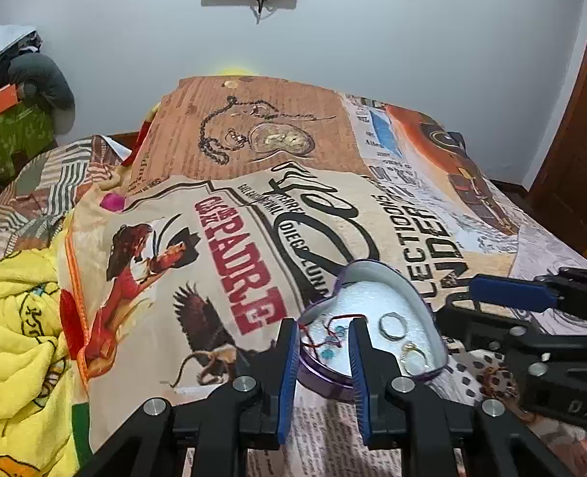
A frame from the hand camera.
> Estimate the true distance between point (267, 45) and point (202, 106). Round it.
86 cm
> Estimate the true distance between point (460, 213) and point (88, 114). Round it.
164 cm
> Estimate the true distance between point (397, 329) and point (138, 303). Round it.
21 cm
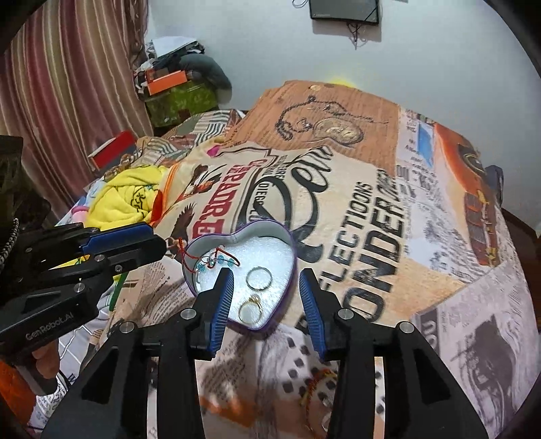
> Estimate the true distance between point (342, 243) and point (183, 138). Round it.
94 cm
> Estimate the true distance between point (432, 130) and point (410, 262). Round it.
54 cm
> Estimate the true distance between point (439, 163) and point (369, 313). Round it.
47 cm
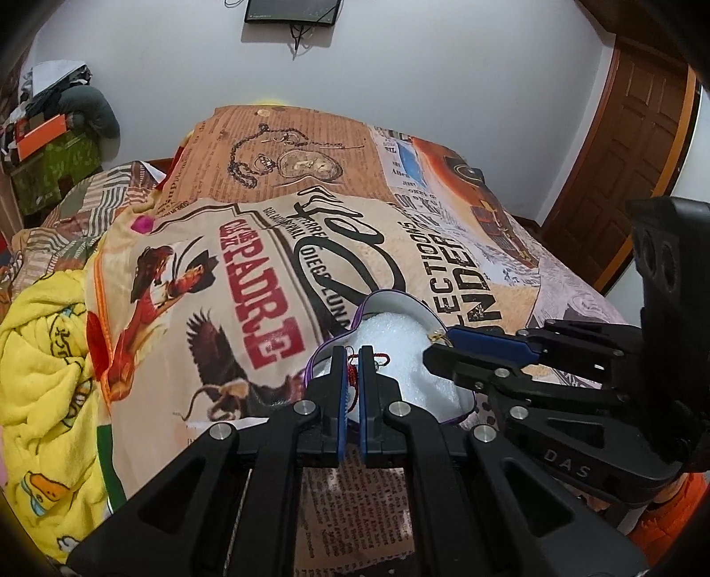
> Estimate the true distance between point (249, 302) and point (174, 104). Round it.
140 cm
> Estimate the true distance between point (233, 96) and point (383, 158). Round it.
97 cm
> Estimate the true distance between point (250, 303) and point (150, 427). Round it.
13 cm
